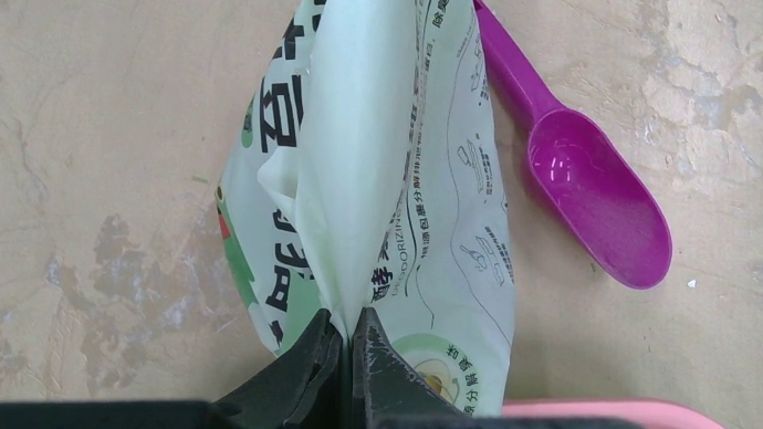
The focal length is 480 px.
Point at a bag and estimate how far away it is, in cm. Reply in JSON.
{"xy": [363, 208], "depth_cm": 13.0}
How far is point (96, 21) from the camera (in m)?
0.368
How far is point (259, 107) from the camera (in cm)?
18.0
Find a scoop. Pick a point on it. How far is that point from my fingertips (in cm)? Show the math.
Where the fingertips would meet: at (350, 321), depth ~ 14.8 cm
Scoop: at (591, 187), depth ~ 31.5 cm
Forward = object depth - fingertip depth = 31.5 - 14.8 = 16.7 cm
Right of the fingertips ~ 15.1 cm
Down from the fingertips ~ -6.1 cm
Straight-line distance = sqrt(forward**2 + right**2 + down**2) = sqrt(16.7**2 + 15.1**2 + (-6.1)**2) = 23.3 cm
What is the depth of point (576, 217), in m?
0.303
